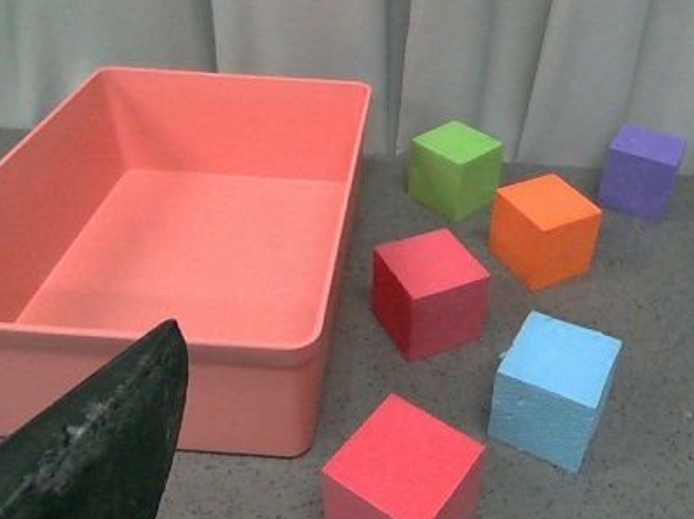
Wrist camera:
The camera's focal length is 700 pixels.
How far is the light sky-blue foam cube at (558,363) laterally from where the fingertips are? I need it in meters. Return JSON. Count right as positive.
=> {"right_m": 0.077}
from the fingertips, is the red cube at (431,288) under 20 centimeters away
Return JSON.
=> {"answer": false}
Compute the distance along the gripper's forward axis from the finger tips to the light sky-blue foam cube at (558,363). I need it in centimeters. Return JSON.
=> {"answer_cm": 23.0}
